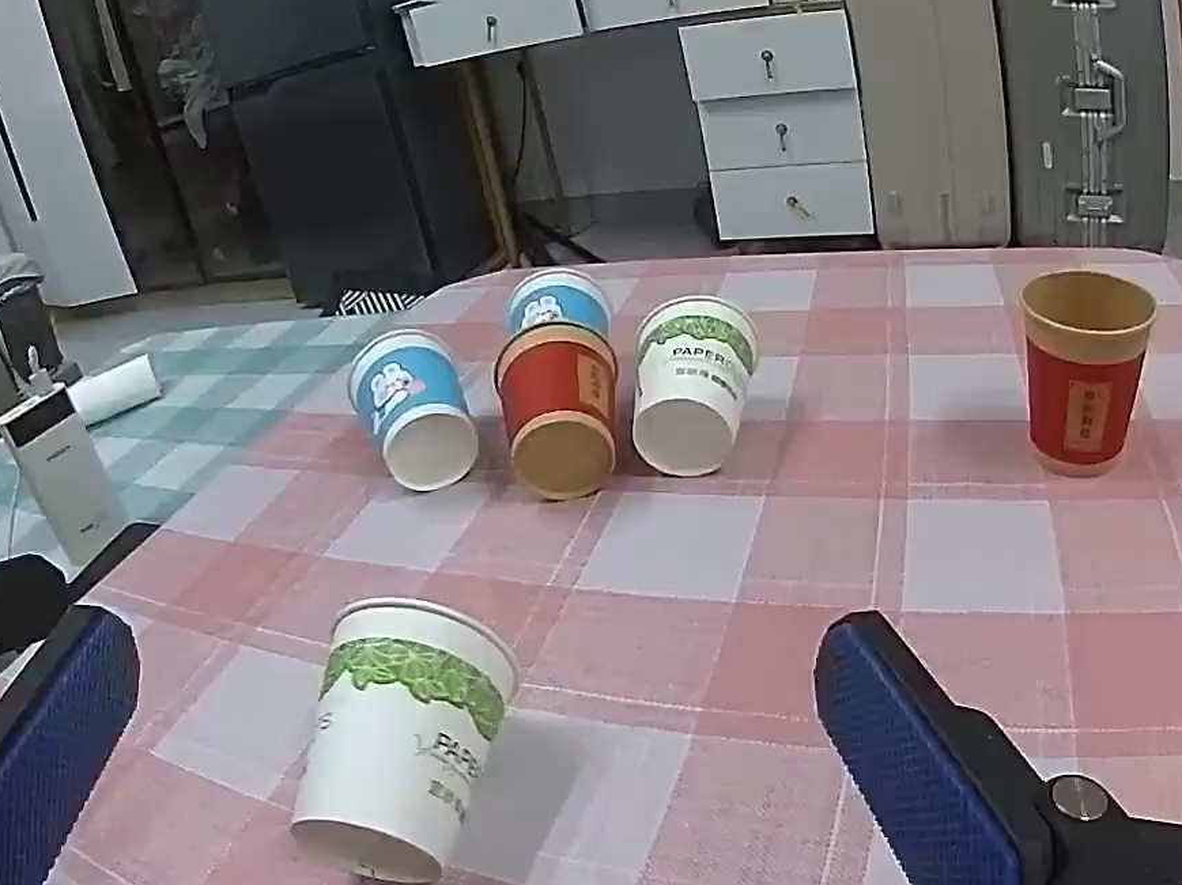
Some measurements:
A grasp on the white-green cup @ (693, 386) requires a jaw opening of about 6.3 centimetres.
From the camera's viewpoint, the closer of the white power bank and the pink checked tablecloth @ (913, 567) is the pink checked tablecloth.
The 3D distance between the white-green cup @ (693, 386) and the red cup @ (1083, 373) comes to 20.1 centimetres.
